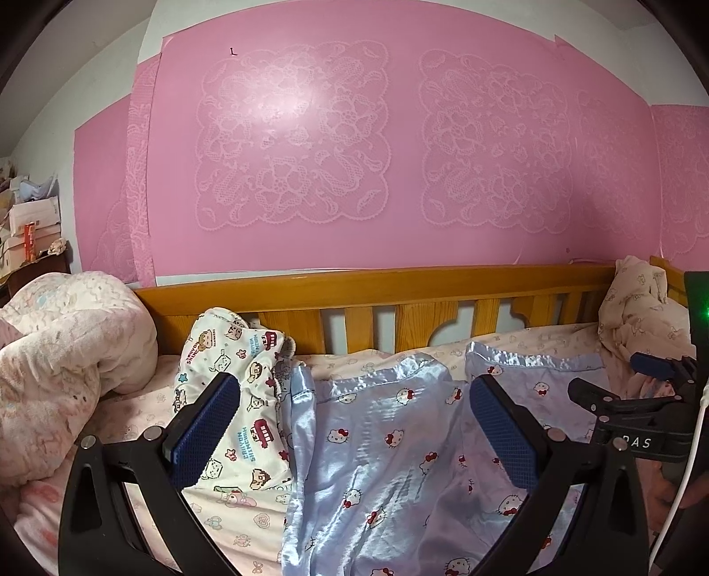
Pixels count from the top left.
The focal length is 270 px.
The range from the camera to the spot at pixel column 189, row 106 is 37.3 cm.
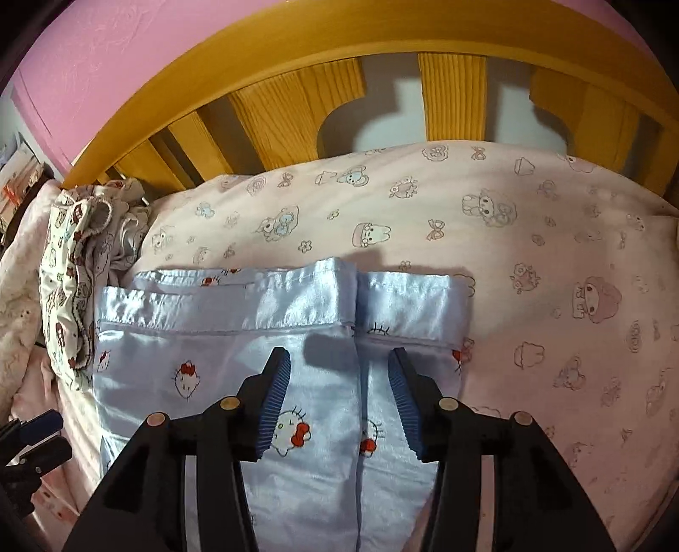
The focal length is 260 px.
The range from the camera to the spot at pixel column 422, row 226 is 15.4 cm.
